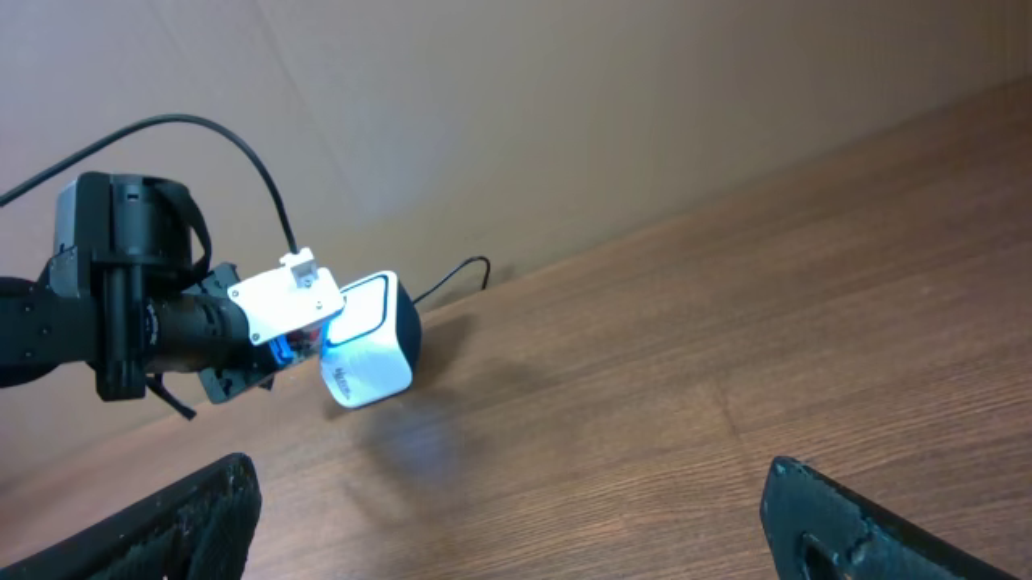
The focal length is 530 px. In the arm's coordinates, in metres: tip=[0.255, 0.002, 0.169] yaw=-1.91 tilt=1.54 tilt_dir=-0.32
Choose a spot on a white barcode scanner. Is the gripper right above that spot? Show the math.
White barcode scanner: at (374, 332)
Spot straight below the gripper: below the image
Gap right in the image ≈ -0.202 m
Gap up in the image ≈ 0.362 m
Image right, in the arm's axes = (cos(yaw), sin(yaw)) = (cos(-1.91), sin(-1.91)) = (-0.333, -0.943)
Image up, in the arm's axes = (-sin(yaw), cos(yaw)) = (0.943, -0.333)
Move = gap right · image right + gap up · image up = -0.202 · (-0.333, -0.943) + 0.362 · (0.943, -0.333) = (0.409, 0.070) m
New position = tip + move = (0.255, 0.002) + (0.409, 0.070) = (0.664, 0.072) m
Distance to move = √(0.409² + 0.070²) = 0.415 m
Lined up (within 0.02 m)? 0.415 ≥ 0.02, so no
